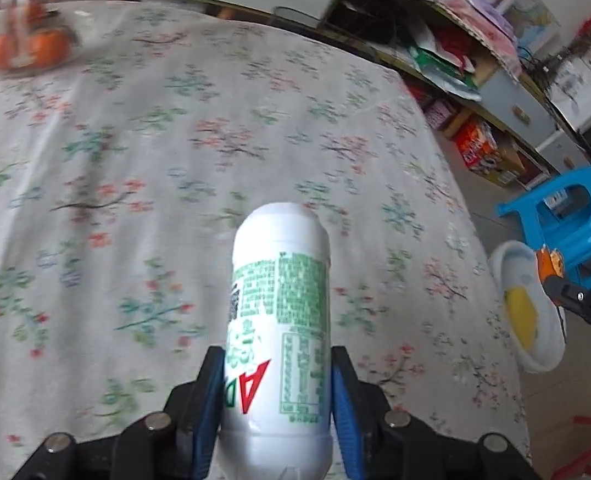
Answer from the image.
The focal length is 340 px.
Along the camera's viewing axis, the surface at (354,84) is 0.371 m out.
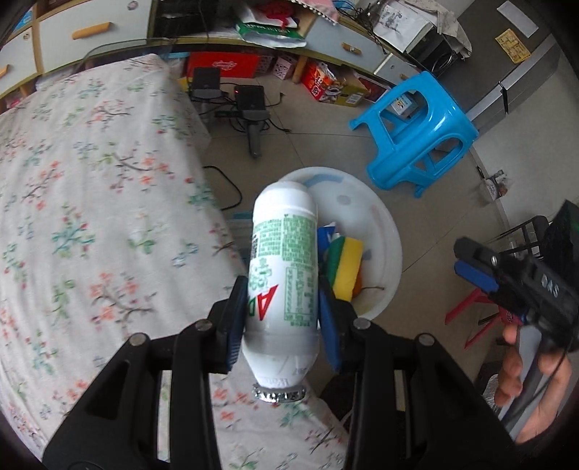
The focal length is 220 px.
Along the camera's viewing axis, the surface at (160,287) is 0.139 m out.
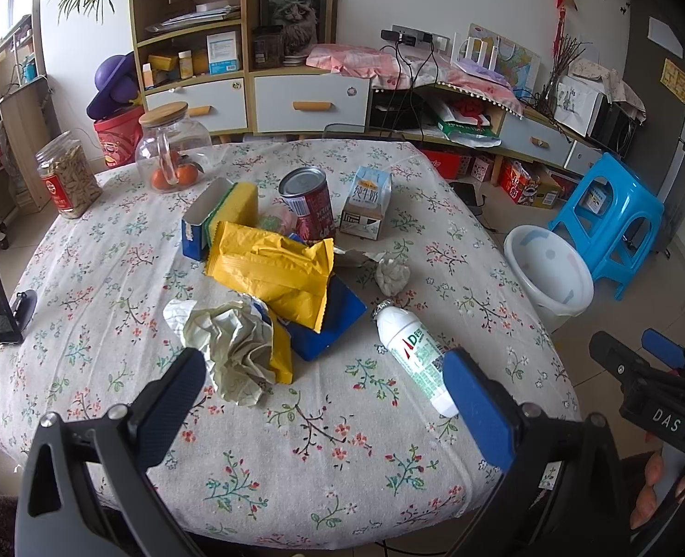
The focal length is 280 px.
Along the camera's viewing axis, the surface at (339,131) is 0.857 m out.
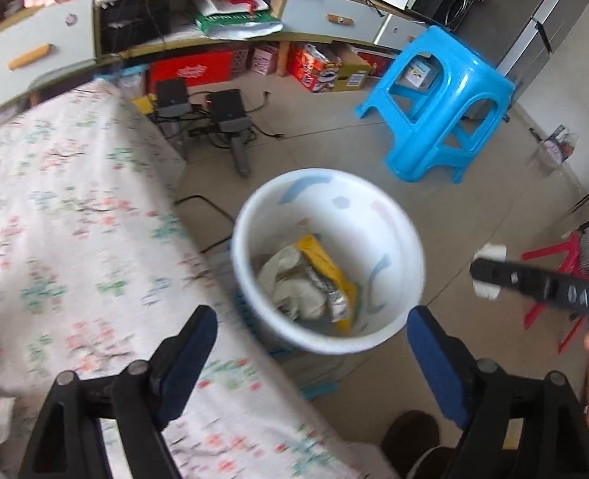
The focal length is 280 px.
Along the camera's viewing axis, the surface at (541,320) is 0.727 m out.
